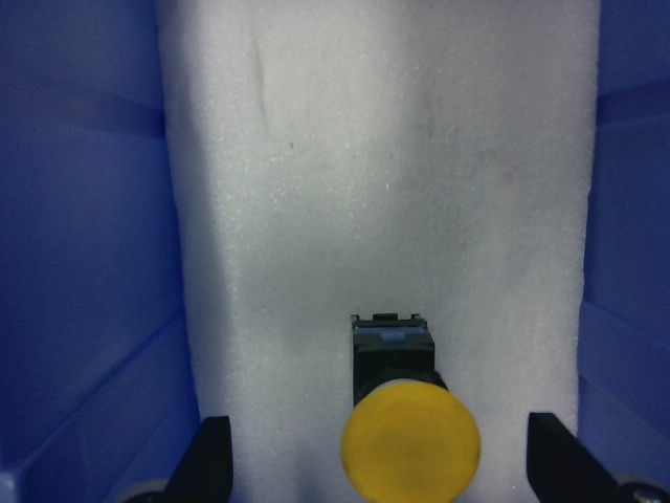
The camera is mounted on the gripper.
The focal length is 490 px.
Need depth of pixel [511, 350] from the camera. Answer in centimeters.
Depth: 20.6 cm.
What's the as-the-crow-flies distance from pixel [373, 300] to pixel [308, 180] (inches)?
roughly 2.2 in
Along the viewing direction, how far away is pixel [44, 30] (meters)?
Maybe 0.119 m.
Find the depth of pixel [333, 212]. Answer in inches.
Estimated at 7.7 in.
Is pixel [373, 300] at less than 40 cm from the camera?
Yep.
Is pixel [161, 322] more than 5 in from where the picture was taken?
Yep.
